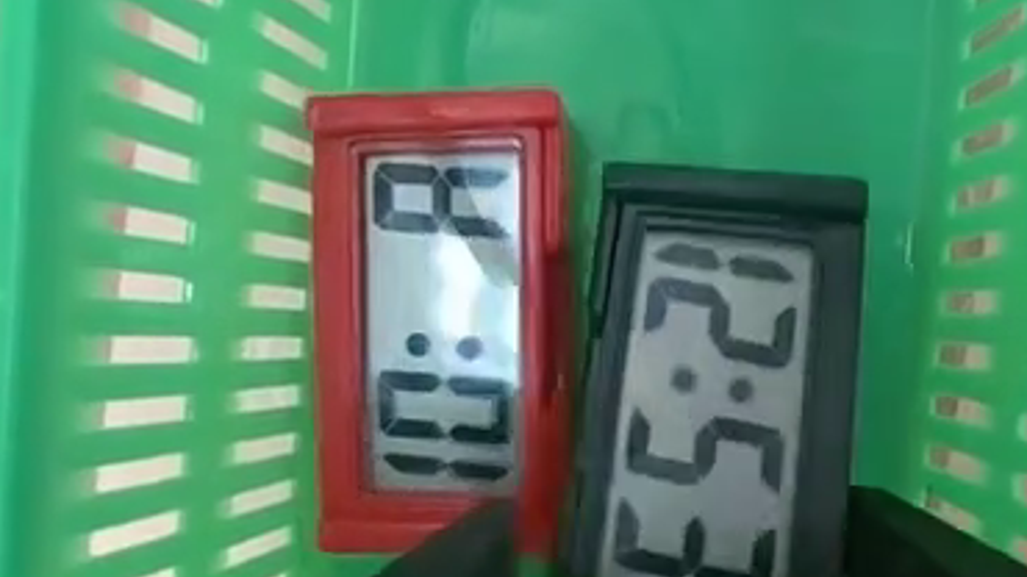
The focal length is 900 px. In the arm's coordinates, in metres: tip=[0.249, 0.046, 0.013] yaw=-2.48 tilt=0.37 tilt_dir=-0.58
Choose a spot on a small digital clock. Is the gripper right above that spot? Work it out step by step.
Small digital clock: pixel (698, 572)
Spot straight below the gripper: (691, 528)
Gap right in the picture ≈ 0.002 m
Gap up in the picture ≈ -0.004 m
Picture right, in the arm's axes = (cos(yaw), sin(yaw)) = (cos(-2.48), sin(-2.48)) = (-0.789, -0.614)
Picture up, in the arm's axes = (-sin(yaw), cos(yaw)) = (0.614, -0.789)
Move = gap right × picture right + gap up × picture up = 0.002 × (-0.789, -0.614) + (-0.004) × (0.614, -0.789) = (-0.004, 0.002) m
Goal = tip + move = (0.249, 0.046) + (-0.004, 0.002) = (0.245, 0.048) m
Distance to move = √((-0.004)² + 0.002²) = 0.004 m
Lined up (within 0.02 m)? 0.004 < 0.02, so yes
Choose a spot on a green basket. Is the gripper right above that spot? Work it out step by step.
Green basket: pixel (981, 34)
Spot straight below the gripper: (691, 528)
Gap right in the picture ≈ 0.039 m
Gap up in the picture ≈ 0.063 m
Picture right, in the arm's axes = (cos(yaw), sin(yaw)) = (cos(-2.48), sin(-2.48)) = (-0.789, -0.614)
Picture up, in the arm's axes = (-sin(yaw), cos(yaw)) = (0.614, -0.789)
Move = gap right × picture right + gap up × picture up = 0.039 × (-0.789, -0.614) + 0.063 × (0.614, -0.789) = (0.008, -0.074) m
Goal = tip + move = (0.249, 0.046) + (0.008, -0.074) = (0.257, -0.028) m
Distance to move = √(0.008² + (-0.074)²) = 0.074 m
Lined up (within 0.02 m)? 0.074 ≥ 0.02, so no
